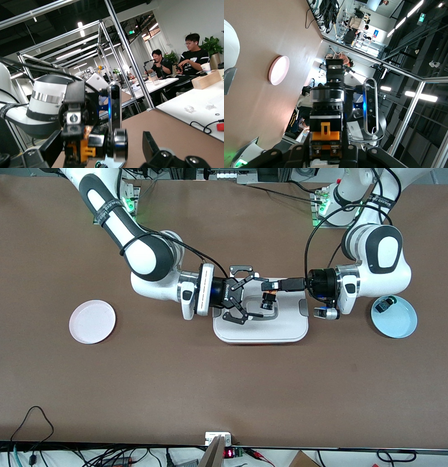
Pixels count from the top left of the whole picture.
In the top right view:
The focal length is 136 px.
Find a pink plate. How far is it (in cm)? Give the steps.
Position in the image: (278, 70)
Endpoints: (272, 83), (285, 56)
Size in the image = √((285 - 272)² + (83 - 56)²) = 30 px
True size ≈ 17.6 cm
Depth = focal length × true size / size in the image = 136 × 17.6 / 30 = 79.8 cm
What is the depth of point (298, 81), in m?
1.234
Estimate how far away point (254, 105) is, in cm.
70.2
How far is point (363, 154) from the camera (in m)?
0.113
